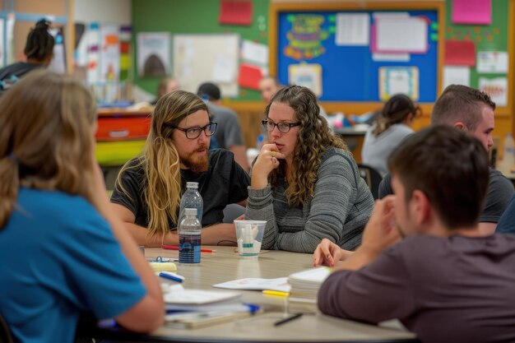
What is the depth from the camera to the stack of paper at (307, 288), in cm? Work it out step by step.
Edges: (288, 276), (328, 276)
Physical size across the line of sight ≈ 10.4 cm
Size in pixels = 328 - 288 = 40 px
Focal length ≈ 1400 px
Depth = focal length · physical size / size in pixels = 1400 · 10.4 / 40 = 364.0 cm
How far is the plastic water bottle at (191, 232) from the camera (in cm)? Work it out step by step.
Edges: (189, 208), (189, 263)
Physical size across the line of sight ≈ 18.5 cm
Size in pixels = 263 - 208 = 55 px
Depth = focal length · physical size / size in pixels = 1400 · 18.5 / 55 = 470.9 cm
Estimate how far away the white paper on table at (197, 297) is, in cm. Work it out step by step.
Edges: (163, 295), (238, 295)
Physical size across the line of sight ≈ 18.6 cm
Size in pixels = 238 - 163 = 75 px
Depth = focal length · physical size / size in pixels = 1400 · 18.6 / 75 = 347.2 cm
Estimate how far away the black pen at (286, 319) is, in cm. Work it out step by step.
Edges: (273, 325), (303, 313)
Physical size across the line of sight ≈ 7.4 cm
Size in pixels = √((303 - 273)² + (325 - 313)²) = 32 px
Depth = focal length · physical size / size in pixels = 1400 · 7.4 / 32 = 323.8 cm
